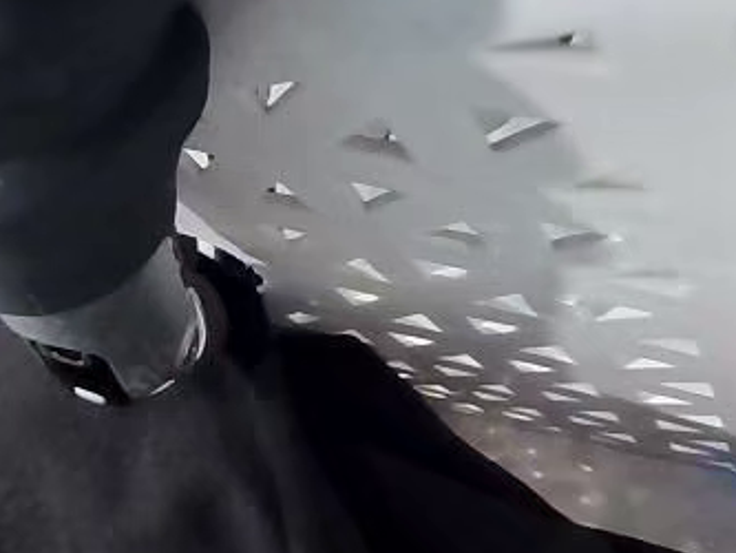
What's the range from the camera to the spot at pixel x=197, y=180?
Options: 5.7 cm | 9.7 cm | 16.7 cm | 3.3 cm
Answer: 9.7 cm
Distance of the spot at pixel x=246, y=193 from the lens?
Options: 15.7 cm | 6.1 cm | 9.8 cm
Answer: 9.8 cm
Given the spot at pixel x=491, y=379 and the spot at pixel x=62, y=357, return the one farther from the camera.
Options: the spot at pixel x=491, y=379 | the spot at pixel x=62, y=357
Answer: the spot at pixel x=491, y=379
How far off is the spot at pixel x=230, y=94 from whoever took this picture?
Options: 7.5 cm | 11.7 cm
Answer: 7.5 cm
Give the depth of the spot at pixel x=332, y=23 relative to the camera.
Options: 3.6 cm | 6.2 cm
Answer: 6.2 cm
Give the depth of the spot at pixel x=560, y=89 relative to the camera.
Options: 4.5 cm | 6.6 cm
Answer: 6.6 cm
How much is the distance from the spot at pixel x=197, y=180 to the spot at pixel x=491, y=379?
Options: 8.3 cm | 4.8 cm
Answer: 8.3 cm
